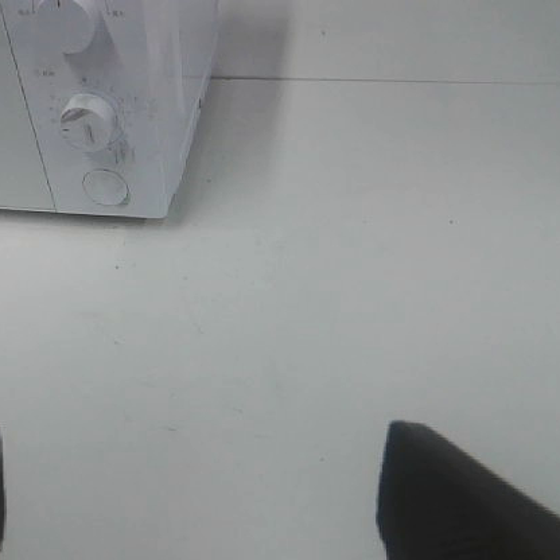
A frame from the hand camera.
Is the larger power knob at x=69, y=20 within reach for the gripper fingertips if they can only go 870 millimeters in a straight line? Reply YES or NO.
YES
With respect to the microwave at x=59, y=107, what is the relative position of the round button at x=104, y=187 along the camera's left/right, up/down and forward/back axes? (in mm)
right: 24, down: 48, forward: 48
